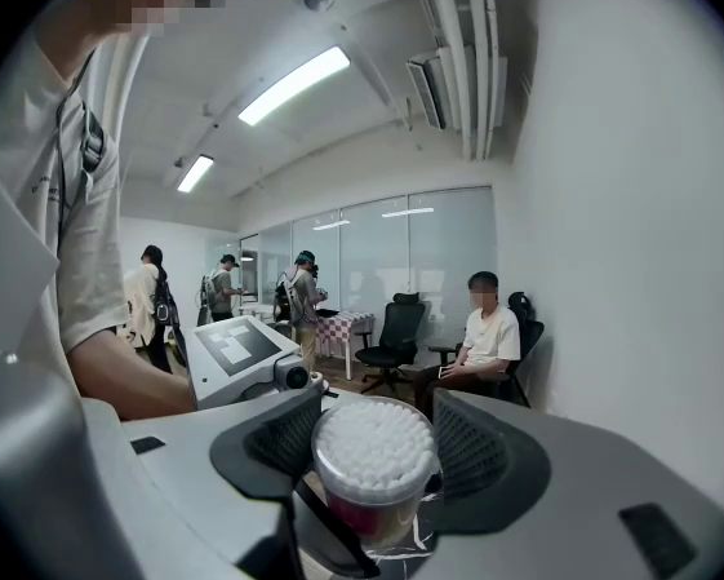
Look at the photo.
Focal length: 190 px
Compute the depth of the spot at pixel (360, 234) in camera coordinates. Give it in metres.
Roughly 3.03 metres

Is the camera more than 0.9 metres away from the spot at pixel (457, 266)? Return a boolean.
True

More than 3 metres between the camera and the spot at pixel (218, 244)? Return a boolean.
True

Which lies at a shorter distance from the camera: the spot at pixel (400, 165) or the spot at pixel (209, 211)?
The spot at pixel (400, 165)

how far apart the spot at pixel (400, 165) and the spot at pixel (457, 266)
Give it in metres.
Roughly 1.73 metres

How much distance separates the camera from the spot at pixel (365, 191)? Give it in metres.
Roughly 2.94 metres

